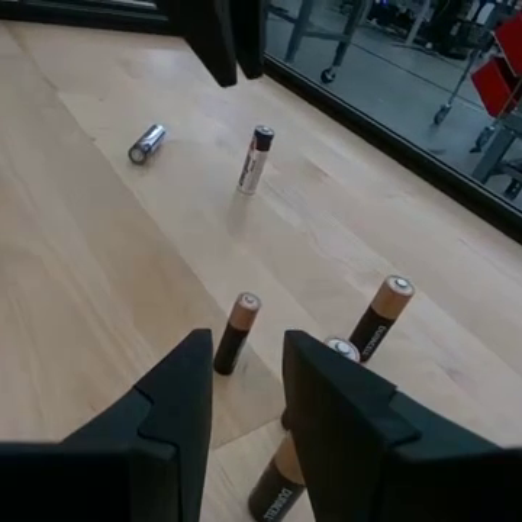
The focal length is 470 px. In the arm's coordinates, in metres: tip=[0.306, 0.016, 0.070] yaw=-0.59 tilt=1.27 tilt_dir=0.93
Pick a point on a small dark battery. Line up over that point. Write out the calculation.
Small dark battery: at (282, 485)
Spot straight below the gripper: (197, 510)
Gap right in the picture ≈ 0.022 m
Gap up in the picture ≈ -0.002 m
Picture right, in the arm's axes = (cos(yaw), sin(yaw)) = (cos(-0.59), sin(-0.59)) = (0.831, -0.556)
Picture up, in the arm's axes = (-sin(yaw), cos(yaw)) = (0.556, 0.831)
Move = gap right · picture right + gap up · picture up = 0.022 · (0.831, -0.556) + (-0.002) · (0.556, 0.831) = (0.017, -0.014) m
New position = tip + move = (0.306, 0.016) + (0.017, -0.014) = (0.323, 0.002) m
Distance to move = √(0.017² + (-0.014)²) = 0.022 m
Lined up to begin with (within 0.02 m)? 0.022 ≥ 0.02, so no
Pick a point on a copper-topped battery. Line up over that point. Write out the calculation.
Copper-topped battery: at (247, 306)
Spot straight below the gripper: (197, 510)
Gap right in the picture ≈ 0.012 m
Gap up in the picture ≈ 0.060 m
Picture right, in the arm's axes = (cos(yaw), sin(yaw)) = (cos(-0.59), sin(-0.59)) = (0.831, -0.556)
Picture up, in the arm's axes = (-sin(yaw), cos(yaw)) = (0.556, 0.831)
Move = gap right · picture right + gap up · picture up = 0.012 · (0.831, -0.556) + 0.060 · (0.556, 0.831) = (0.043, 0.043) m
New position = tip + move = (0.306, 0.016) + (0.043, 0.043) = (0.349, 0.059) m
Distance to move = √(0.043² + 0.043²) = 0.061 m
Lined up to begin with (within 0.02 m)? 0.061 ≥ 0.02, so no
